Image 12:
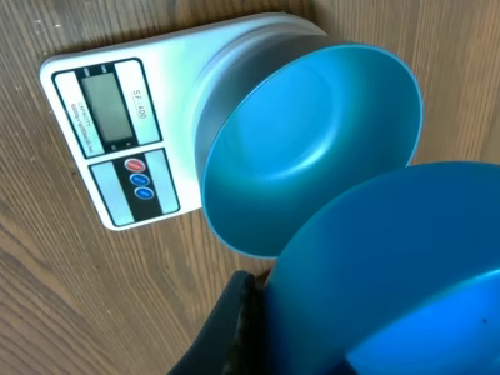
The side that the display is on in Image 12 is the left.
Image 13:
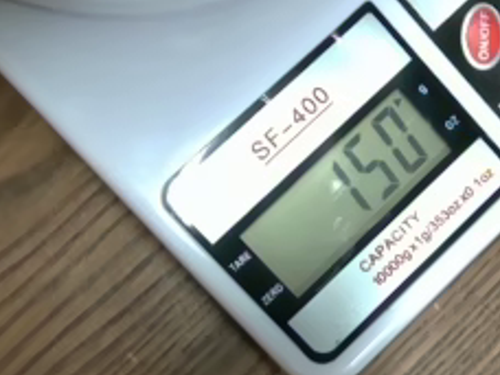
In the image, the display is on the right.
